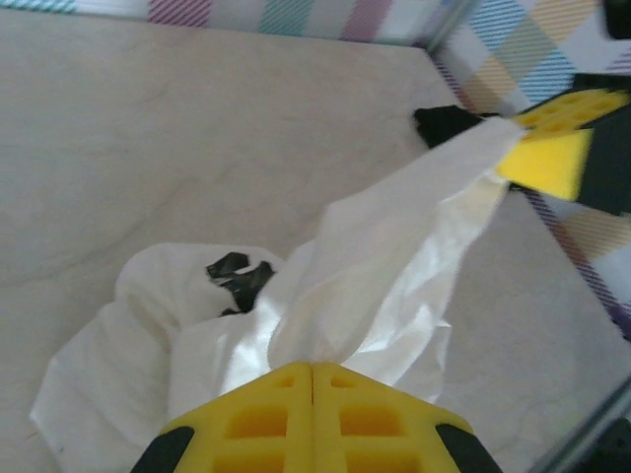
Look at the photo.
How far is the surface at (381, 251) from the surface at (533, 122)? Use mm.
129mm
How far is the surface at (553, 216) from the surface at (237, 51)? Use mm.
647mm
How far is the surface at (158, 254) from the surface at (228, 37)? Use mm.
389mm
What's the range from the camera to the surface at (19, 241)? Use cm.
33.6cm
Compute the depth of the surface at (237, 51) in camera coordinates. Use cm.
57.7cm
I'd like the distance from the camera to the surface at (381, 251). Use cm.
13.3cm
